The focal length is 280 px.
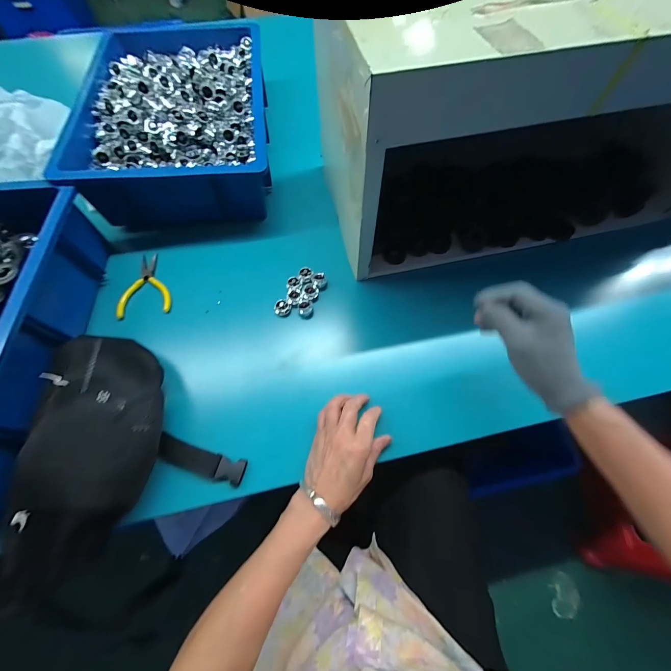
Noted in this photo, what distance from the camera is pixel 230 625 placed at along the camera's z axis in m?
0.263

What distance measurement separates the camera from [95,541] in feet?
0.979

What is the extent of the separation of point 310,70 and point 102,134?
418 millimetres

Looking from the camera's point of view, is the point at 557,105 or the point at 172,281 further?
the point at 172,281

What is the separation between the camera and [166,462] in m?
0.341

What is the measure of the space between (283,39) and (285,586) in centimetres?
91.8

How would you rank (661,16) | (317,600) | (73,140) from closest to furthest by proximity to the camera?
(661,16) → (317,600) → (73,140)

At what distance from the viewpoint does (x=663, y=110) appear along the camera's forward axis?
0.402 meters

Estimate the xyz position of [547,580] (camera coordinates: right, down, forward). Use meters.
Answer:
(0.673, 0.777, 0.902)

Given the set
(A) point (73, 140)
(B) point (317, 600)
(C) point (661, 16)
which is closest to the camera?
(C) point (661, 16)

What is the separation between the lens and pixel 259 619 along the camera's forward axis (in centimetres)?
27.0

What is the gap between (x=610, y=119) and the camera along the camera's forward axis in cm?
41.4

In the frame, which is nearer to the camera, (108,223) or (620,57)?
(620,57)

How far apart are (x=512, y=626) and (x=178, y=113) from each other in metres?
1.549

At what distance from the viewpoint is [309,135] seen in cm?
59.2

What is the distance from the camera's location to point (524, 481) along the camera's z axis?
993mm

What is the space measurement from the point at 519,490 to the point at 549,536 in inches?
5.66

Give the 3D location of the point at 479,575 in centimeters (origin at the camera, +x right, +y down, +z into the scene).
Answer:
(18.6, 31.2, 36.9)

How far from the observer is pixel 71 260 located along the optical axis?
404 mm

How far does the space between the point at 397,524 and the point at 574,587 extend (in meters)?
0.932

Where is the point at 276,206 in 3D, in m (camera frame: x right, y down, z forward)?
(-0.113, -0.247, 0.545)

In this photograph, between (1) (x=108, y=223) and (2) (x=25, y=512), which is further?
(1) (x=108, y=223)

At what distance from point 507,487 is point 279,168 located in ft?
3.990
